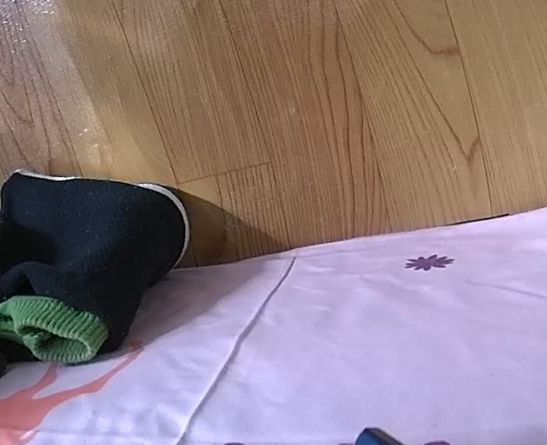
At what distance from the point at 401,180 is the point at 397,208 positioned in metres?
0.019

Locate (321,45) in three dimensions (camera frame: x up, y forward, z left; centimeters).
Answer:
(12.1, 35.7, -3.6)

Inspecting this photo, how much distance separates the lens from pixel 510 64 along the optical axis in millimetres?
342

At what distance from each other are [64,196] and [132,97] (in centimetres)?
9.1

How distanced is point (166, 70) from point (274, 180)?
0.360ft

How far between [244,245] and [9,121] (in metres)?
0.213

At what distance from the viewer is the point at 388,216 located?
1.244 ft

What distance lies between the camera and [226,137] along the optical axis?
1.251ft

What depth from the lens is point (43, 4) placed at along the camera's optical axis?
1.195ft

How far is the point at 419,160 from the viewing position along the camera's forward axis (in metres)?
0.367

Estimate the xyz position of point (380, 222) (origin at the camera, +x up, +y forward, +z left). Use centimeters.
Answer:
(0.1, 38.1, -7.6)

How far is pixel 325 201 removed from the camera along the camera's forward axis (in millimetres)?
383

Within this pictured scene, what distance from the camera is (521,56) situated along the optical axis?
339 mm

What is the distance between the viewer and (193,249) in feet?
1.344

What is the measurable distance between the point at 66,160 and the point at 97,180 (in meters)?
0.034

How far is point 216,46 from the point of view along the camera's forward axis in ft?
1.195

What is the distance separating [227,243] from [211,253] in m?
0.015

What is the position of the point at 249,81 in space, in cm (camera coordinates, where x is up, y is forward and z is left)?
(9.8, 36.8, 1.4)
